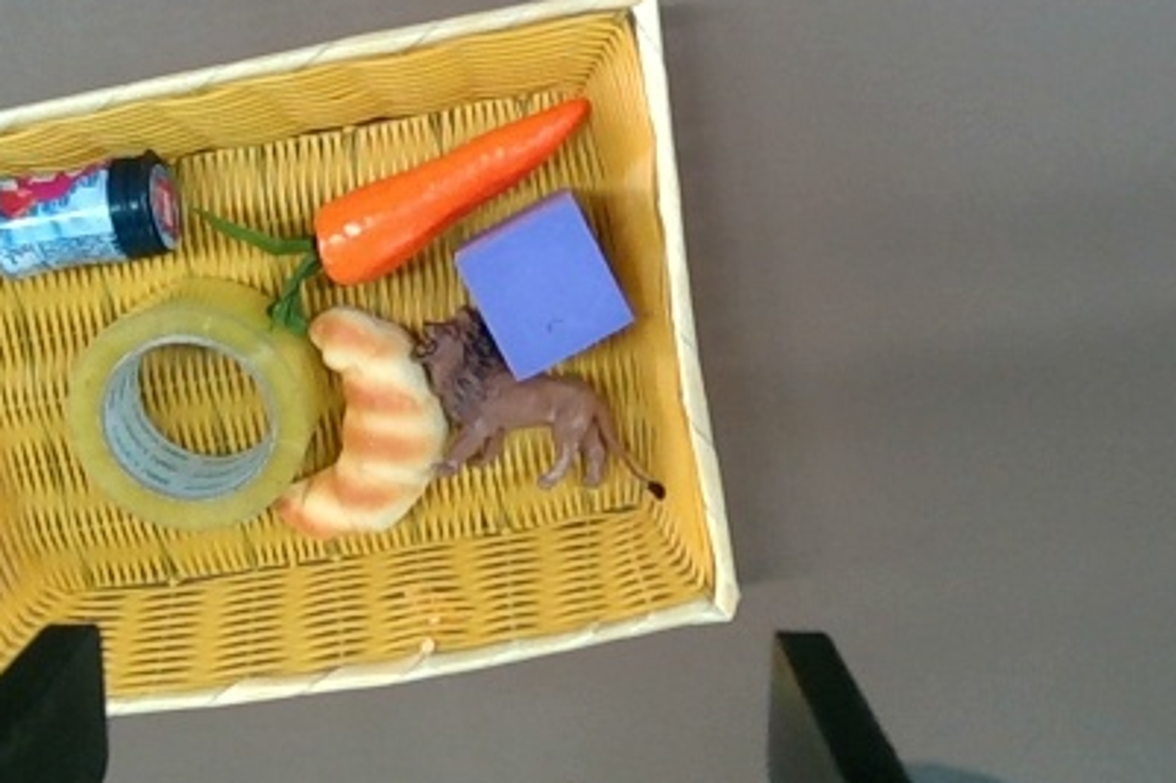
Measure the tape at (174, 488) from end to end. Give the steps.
Physical size ~ 11.4 cm
Endpoints: (106, 493), (279, 330)
Apparent size = sqrt((279 - 106)**2 + (493 - 330)**2) = 238 px
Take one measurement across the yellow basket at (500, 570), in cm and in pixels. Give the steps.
Physical size ~ 29.2 cm
Endpoints: (214, 69), (337, 687)
Apparent size = sqrt((337 - 214)**2 + (687 - 69)**2) = 630 px
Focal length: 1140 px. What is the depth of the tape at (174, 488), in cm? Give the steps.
Distance from the camera = focal length * physical size / apparent size = 1140 * 11.4 / 238 = 54.6 cm
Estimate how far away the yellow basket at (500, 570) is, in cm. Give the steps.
Distance from the camera = focal length * physical size / apparent size = 1140 * 29.2 / 630 = 52.8 cm
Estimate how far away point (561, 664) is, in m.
0.596
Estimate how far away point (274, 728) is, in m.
0.606
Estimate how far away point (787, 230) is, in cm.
55.5
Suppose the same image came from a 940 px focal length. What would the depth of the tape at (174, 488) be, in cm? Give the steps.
Distance from the camera = focal length * physical size / apparent size = 940 * 11.4 / 238 = 45.0 cm
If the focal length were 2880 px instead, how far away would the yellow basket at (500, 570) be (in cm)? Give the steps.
Distance from the camera = focal length * physical size / apparent size = 2880 * 29.2 / 630 = 133.5 cm
